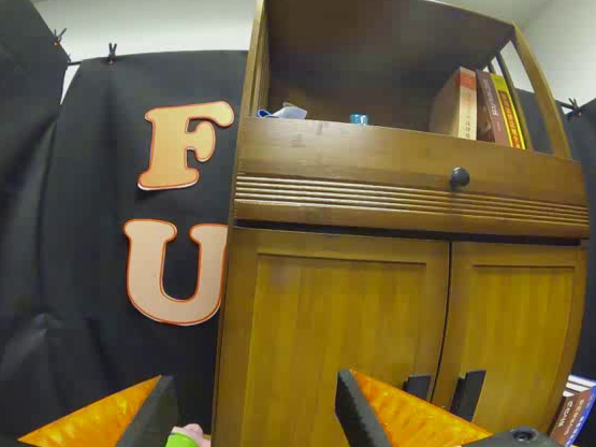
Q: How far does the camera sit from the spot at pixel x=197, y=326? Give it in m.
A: 0.921 metres.
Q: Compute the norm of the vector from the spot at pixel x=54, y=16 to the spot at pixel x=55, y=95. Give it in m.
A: 1.071 metres.
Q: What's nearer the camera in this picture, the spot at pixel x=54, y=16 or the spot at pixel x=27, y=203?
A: The spot at pixel x=27, y=203.
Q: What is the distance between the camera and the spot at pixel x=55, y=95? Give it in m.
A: 0.895 metres.
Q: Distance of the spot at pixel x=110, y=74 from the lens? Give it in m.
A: 1.056 metres.
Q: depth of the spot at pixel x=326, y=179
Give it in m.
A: 0.426 metres.
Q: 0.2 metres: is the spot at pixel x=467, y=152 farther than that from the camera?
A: Yes.
